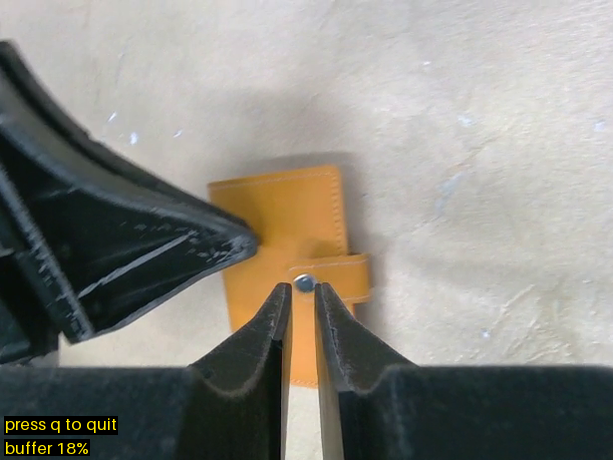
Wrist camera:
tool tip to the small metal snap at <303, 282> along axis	3.1 centimetres
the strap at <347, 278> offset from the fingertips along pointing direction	2.7 centimetres
